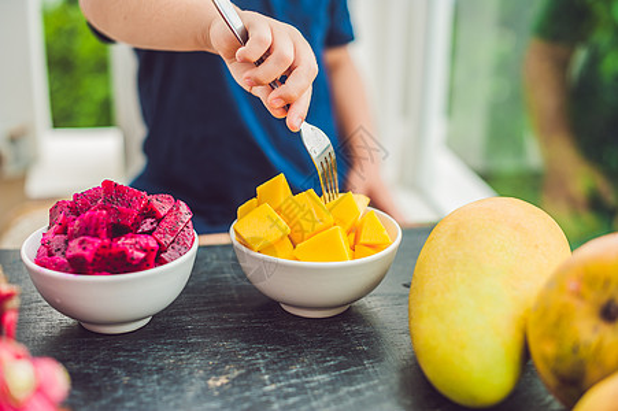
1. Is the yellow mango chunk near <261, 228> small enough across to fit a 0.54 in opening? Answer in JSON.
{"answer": false}
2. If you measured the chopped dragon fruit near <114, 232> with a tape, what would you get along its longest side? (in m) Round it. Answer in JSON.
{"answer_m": 0.10}
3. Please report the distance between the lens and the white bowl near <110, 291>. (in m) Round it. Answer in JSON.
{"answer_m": 0.62}
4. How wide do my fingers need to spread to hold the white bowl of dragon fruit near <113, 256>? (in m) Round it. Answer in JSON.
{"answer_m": 0.11}
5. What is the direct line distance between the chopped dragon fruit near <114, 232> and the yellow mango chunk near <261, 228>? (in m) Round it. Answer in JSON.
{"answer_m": 0.10}
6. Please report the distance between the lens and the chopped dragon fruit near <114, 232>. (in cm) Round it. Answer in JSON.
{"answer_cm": 63}
